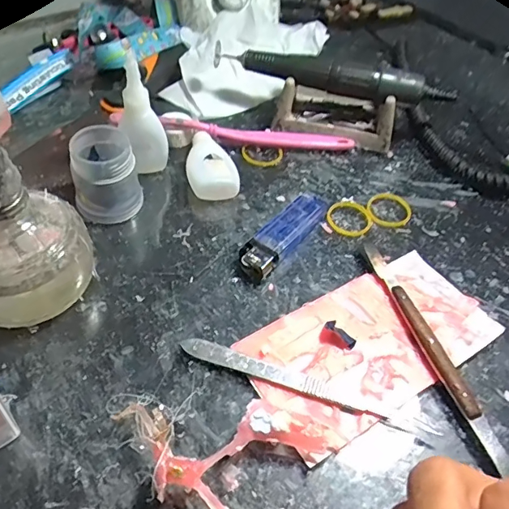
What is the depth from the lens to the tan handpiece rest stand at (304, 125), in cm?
40.3
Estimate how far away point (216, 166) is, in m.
0.34
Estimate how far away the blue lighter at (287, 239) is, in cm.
31.6
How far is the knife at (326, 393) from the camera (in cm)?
25.1
